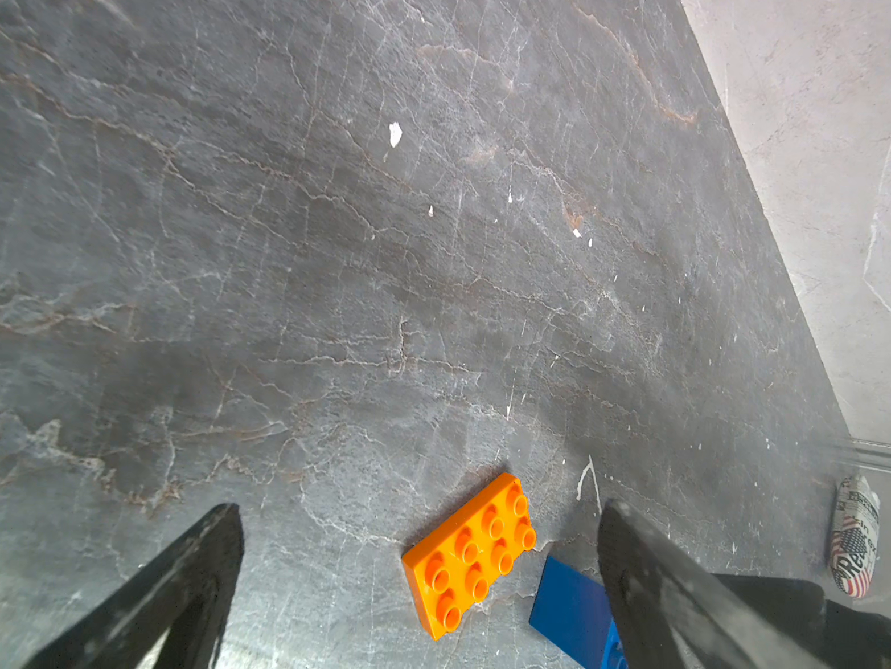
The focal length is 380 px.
Should the end effector go left or right so it's aligned with the thin orange plate @ column 468, row 557? Use a full sentence.
To line up with the thin orange plate @ column 468, row 557, the gripper must shift right.
Distance from the jaw tips to the thin orange plate @ column 468, row 557 along the approach axis? Use a full sentence.
The thin orange plate @ column 468, row 557 lies ahead of the gripper tips, along the gripper axis, by 0.037 metres.
In image space from the wrist cam, does the gripper go up or down toward the thin orange plate @ column 468, row 557? Use a full sentence.
Seen from the hand camera, aiming at the thin orange plate @ column 468, row 557 calls for a shift down.
